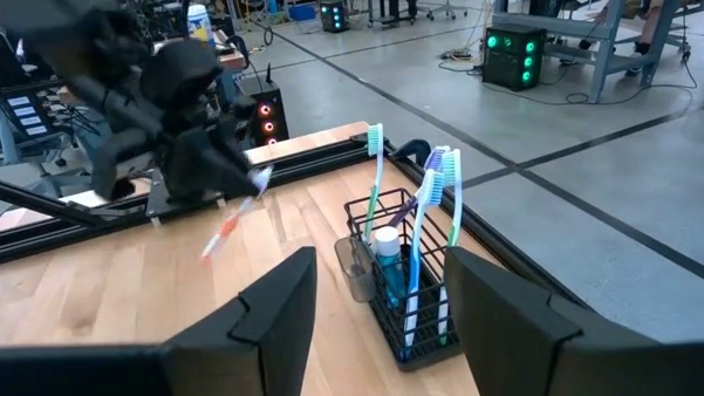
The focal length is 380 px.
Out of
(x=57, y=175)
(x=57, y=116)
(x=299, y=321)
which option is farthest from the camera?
(x=57, y=175)

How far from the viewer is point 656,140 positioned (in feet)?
7.56

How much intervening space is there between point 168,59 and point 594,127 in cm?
287.0

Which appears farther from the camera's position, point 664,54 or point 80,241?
point 664,54

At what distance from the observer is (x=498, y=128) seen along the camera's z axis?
267.1cm

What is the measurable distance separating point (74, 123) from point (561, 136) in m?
2.75

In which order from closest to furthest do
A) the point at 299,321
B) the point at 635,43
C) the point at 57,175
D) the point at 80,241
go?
the point at 299,321
the point at 80,241
the point at 57,175
the point at 635,43

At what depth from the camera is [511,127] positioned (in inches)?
104.98

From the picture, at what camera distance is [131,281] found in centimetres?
50.2

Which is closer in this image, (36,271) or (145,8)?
(36,271)

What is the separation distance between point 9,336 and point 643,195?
2343 millimetres

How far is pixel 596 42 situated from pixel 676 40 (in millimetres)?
882

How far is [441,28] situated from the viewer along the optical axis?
17.502ft

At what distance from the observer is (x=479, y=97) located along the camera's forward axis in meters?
3.18

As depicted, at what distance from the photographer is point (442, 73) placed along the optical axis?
382.3 centimetres

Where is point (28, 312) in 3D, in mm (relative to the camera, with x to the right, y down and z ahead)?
(-411, 145, 475)

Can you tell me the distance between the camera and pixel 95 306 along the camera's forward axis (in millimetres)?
471

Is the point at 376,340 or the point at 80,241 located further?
the point at 80,241

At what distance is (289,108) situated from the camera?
3.46 metres

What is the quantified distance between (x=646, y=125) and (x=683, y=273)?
1.44 m

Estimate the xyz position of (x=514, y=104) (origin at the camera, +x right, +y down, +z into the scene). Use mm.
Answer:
(1280, -732, 2980)

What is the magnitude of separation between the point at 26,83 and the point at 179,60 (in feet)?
5.83

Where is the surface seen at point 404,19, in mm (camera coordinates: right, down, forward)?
(822, -2789, 5909)
